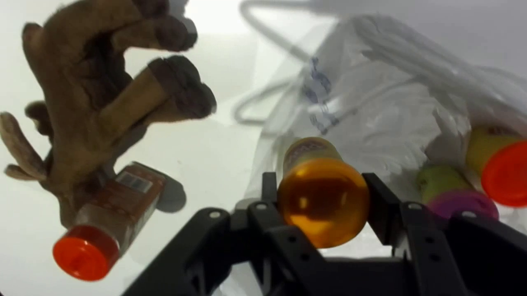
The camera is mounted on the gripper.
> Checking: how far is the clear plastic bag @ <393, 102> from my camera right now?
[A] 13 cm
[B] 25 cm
B
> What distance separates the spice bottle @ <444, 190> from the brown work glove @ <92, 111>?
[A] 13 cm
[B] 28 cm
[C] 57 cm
B
